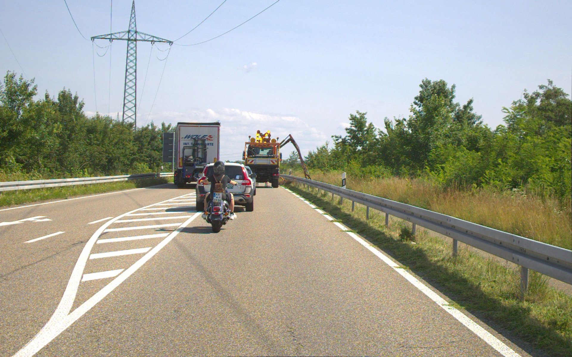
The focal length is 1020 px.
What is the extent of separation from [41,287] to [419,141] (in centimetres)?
5555

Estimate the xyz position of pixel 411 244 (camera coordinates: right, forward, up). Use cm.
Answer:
(228, 1833, -124)

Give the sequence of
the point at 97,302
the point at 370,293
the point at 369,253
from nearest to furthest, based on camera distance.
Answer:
1. the point at 97,302
2. the point at 370,293
3. the point at 369,253

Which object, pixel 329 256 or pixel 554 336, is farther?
pixel 329 256

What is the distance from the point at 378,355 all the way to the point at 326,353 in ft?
1.37

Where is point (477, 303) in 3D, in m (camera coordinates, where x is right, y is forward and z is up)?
(2.15, 11.34, -1.42)

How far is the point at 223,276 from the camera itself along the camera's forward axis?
13.8 meters

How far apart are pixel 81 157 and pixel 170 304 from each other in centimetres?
6760

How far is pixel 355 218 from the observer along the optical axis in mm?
27357

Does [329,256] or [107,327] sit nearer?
[107,327]

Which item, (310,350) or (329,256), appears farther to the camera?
(329,256)

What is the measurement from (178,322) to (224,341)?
3.19 ft

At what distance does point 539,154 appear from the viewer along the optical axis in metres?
34.3

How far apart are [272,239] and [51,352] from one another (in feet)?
40.7

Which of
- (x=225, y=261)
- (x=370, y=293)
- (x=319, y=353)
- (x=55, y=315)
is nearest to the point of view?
(x=319, y=353)

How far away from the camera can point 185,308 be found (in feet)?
35.3

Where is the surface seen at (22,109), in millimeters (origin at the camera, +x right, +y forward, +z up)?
(-14065, 54941, 3480)

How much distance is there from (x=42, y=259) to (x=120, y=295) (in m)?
4.45

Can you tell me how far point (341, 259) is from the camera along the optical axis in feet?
53.6

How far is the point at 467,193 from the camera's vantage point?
106 feet

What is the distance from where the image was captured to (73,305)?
430 inches

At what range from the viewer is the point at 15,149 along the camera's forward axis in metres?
54.7

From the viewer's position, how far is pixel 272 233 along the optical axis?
71.4ft
